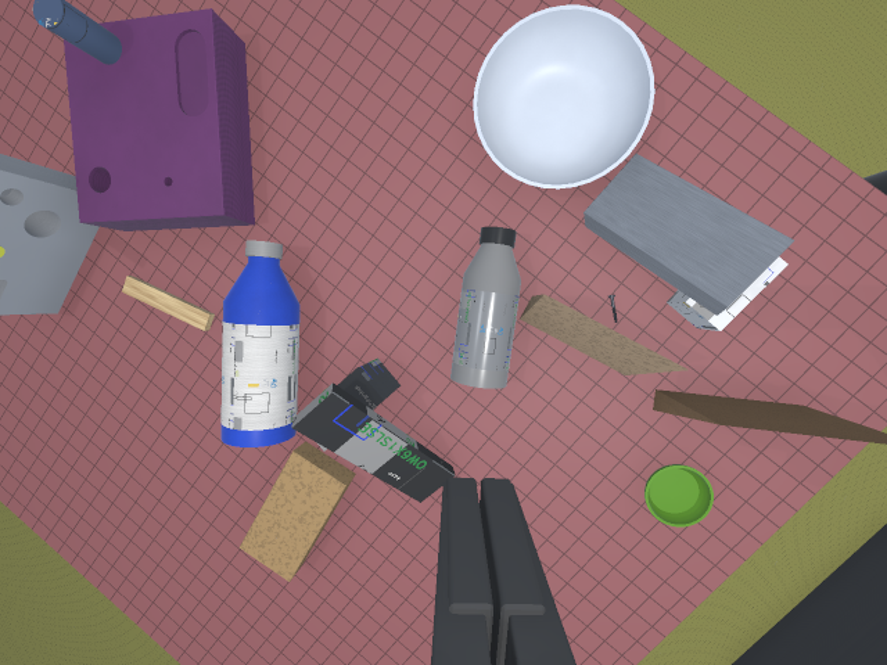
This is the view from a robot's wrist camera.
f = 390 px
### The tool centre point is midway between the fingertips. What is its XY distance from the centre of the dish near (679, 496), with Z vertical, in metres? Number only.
0.20

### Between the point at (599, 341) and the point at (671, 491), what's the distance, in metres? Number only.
0.17

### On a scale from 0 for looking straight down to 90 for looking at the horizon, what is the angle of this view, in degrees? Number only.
9

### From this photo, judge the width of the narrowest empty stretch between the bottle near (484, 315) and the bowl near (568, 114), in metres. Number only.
0.04

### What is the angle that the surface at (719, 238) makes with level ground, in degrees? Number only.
20

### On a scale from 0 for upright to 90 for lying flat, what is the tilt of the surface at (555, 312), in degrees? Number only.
15

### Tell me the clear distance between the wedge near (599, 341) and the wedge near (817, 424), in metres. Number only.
0.03

